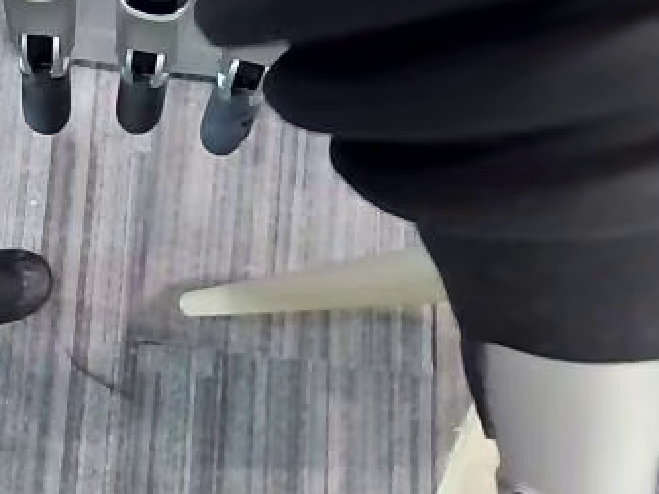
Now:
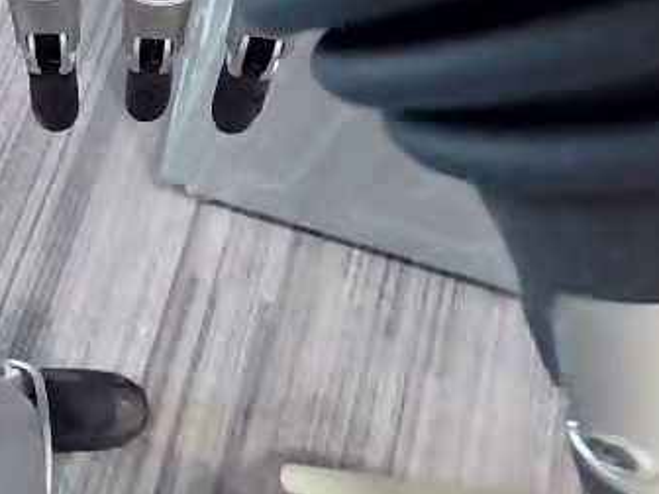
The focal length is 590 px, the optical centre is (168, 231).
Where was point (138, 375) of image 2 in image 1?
[36, 245]
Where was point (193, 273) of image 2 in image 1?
[69, 139]
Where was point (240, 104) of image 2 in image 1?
moved
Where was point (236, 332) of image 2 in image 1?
[121, 188]
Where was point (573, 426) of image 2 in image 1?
moved
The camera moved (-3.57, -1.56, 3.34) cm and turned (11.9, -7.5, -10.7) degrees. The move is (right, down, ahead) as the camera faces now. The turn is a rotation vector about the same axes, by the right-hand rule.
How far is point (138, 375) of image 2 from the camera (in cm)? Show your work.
In image 1: (36, 245)
Lens distortion: small
With the camera's turn undone = (36, 245) rotated by (-11.9, 7.5, 10.7) degrees = (101, 350)
Shift in x = 101 − 138 = -37 px
Pixels from centre = 101 − 168 = -67 px
Depth = (focal length × move right − pixels from centre × move ahead) / shift = (590 × (-3.57) − (-67) × 3.34) / (-37) = (-2106.3 − (-223.78)) / (-37) = -1882.52 / (-37) = 50.9 cm
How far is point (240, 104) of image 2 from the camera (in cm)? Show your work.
In image 1: it moved, so can't triangulate
Estimated depth ≈ 13.7 cm
